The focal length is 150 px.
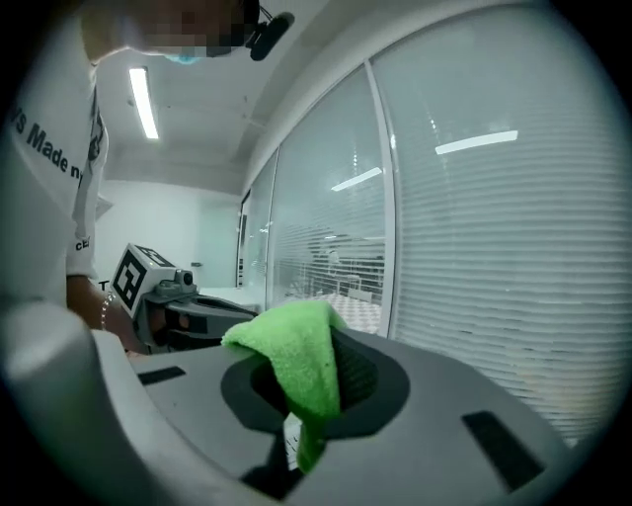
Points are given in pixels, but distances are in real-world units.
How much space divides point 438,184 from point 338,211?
401mm

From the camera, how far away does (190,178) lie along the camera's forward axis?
7.490 feet

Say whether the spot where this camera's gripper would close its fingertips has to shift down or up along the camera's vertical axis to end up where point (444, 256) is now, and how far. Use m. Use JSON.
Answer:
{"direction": "up", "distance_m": 0.044}

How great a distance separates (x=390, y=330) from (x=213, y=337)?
467 mm

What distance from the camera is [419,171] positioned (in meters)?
0.37

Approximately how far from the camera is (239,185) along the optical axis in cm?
288.7

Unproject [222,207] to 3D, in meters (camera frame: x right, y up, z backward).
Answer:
(-1.971, 0.953, -2.712)

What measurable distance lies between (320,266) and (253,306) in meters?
1.06

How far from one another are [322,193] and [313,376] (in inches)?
30.22

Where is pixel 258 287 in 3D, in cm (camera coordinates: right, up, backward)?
(-63.4, -36.0, -150.0)

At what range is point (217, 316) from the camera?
0.14 metres

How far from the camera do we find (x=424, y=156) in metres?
0.35

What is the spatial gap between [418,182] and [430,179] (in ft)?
0.12

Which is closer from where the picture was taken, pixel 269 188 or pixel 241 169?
pixel 269 188

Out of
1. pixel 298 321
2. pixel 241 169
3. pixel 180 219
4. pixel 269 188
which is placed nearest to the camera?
pixel 298 321

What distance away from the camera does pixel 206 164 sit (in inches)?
96.38

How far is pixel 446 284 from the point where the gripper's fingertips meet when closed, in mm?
399

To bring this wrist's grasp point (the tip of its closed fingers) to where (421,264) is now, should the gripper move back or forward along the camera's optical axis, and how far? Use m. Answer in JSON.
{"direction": "forward", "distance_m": 0.266}

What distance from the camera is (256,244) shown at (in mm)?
1624

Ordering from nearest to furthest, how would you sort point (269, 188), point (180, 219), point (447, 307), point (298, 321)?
point (298, 321) → point (447, 307) → point (269, 188) → point (180, 219)

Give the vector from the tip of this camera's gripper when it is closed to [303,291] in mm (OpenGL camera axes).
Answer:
(-76, -166, -737)

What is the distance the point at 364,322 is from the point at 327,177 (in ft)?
2.24

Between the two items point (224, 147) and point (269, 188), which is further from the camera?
point (224, 147)

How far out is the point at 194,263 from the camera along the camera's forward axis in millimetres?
2401

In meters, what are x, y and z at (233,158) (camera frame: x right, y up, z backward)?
(-1.891, 2.116, -2.756)

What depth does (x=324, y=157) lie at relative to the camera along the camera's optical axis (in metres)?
0.74

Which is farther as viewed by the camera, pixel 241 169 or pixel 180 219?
pixel 241 169
